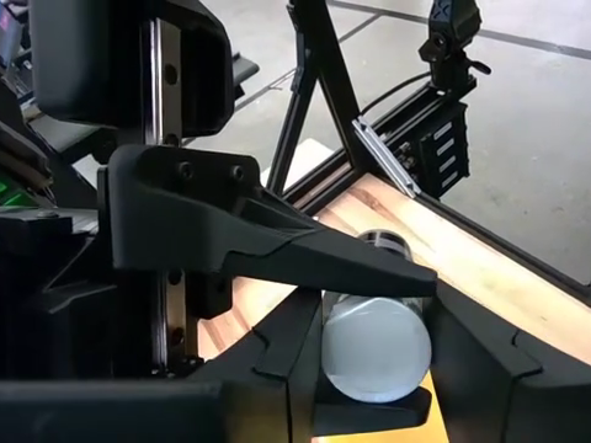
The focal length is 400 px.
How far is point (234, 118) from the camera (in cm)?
286.2
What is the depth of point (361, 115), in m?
0.64
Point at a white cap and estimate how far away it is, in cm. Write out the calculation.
Pixel: (376, 357)
Endpoints: (376, 298), (376, 401)
Span in pixels = 401 - 298 = 103 px
Actual span ~ 2.4 cm
Distance from the camera = focal length * actual span / span in pixels = 400 * 2.4 / 103 = 9.3 cm
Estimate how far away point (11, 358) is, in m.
0.11
